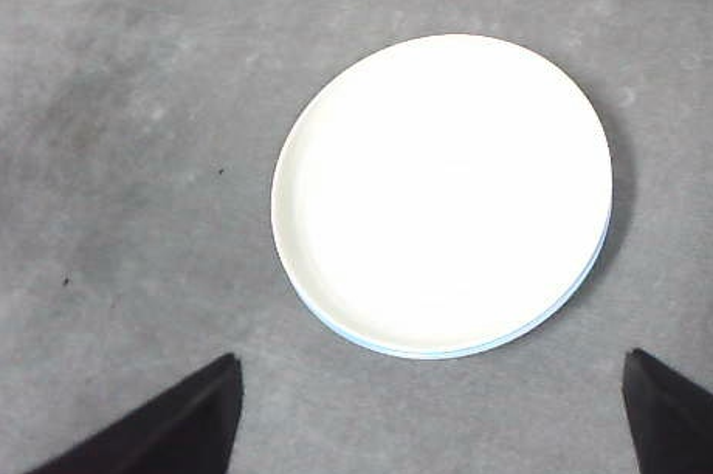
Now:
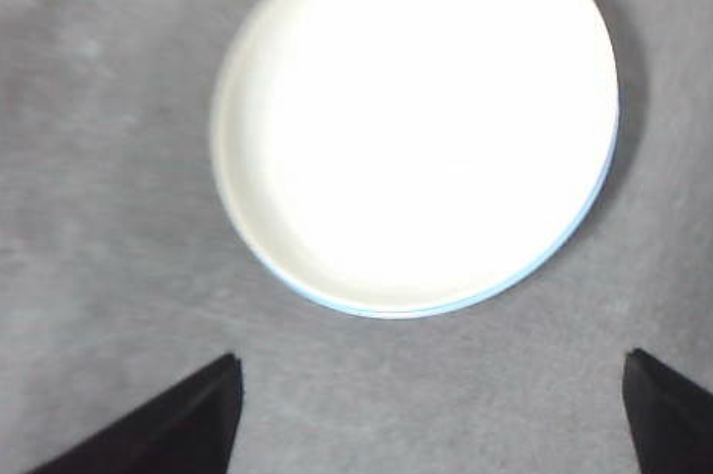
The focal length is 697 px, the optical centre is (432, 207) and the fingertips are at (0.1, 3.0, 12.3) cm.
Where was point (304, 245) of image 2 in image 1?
[339, 294]
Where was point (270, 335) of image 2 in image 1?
[302, 370]
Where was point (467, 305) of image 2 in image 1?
[476, 353]
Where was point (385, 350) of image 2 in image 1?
[402, 390]
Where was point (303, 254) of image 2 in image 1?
[336, 301]
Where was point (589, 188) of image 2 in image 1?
[587, 257]
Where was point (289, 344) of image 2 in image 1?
[318, 379]
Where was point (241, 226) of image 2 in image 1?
[285, 267]
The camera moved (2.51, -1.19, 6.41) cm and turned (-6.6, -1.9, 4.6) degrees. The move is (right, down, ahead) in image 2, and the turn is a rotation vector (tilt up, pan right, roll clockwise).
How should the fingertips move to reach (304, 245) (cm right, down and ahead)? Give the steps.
Same point in image 1: (339, 294)
Lens distortion: small
Corrected for the turn = (339, 294) rotated by (6.6, 1.9, -4.6) degrees = (367, 219)
Shift in x = 367 − 304 = 63 px
Pixels from centre = 367 − 432 = -65 px
Depth = (focal length × move right − pixels from centre × move ahead) / shift = (697 × 2.51 − (-65) × 6.41) / 63 = (1749.47 − (-416.65)) / 63 = 2166.12 / 63 = 34.4 cm
Right of the camera = (x − centre x) × depth / focal length = (304 − 432) × 34.4 / 697 = -6.3 cm
Down from the camera = (y − centre y) × depth / focal length = (245 − 207) × 34.4 / 697 = 1.9 cm
From the fingertips = (right, down, depth) − fingertips = (-6.3, 1.9, 34.4) − (0.1, 3.0, 12.3) = (-6.4, -1.1, 22.1) cm
Between the fingers? no
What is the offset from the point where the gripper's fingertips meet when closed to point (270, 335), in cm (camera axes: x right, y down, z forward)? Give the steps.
Same point in image 1: (302, 370)
Lens distortion: small
Corrected for the turn = (302, 370) rotated by (6.6, 1.9, -4.6) degrees = (338, 295)
Shift in x = 338 − 270 = 68 px
Pixels from centre = 338 − 432 = -94 px
Depth = (focal length × move right − pixels from centre × move ahead) / shift = (697 × 2.51 − (-94) × 6.41) / 68 = (1749.47 − (-602.54)) / 68 = 2352.01 / 68 = 34.6 cm
Right of the camera = (x − centre x) × depth / focal length = (270 − 432) × 34.6 / 697 = -8.0 cm
Down from the camera = (y − centre y) × depth / focal length = (335 − 207) × 34.6 / 697 = 6.4 cm
From the fingertips = (right, down, depth) − fingertips = (-8.0, 6.4, 34.6) − (0.1, 3.0, 12.3) = (-8.1, 3.4, 22.3) cm
Between the fingers? no
